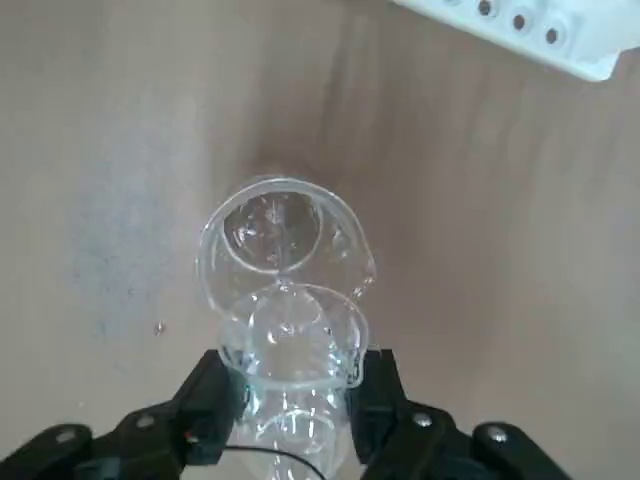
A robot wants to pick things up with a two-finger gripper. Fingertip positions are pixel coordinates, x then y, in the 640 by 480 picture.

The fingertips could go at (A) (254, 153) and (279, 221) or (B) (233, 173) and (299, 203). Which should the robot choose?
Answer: A

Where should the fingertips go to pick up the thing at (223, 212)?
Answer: [[257, 163], [268, 211]]

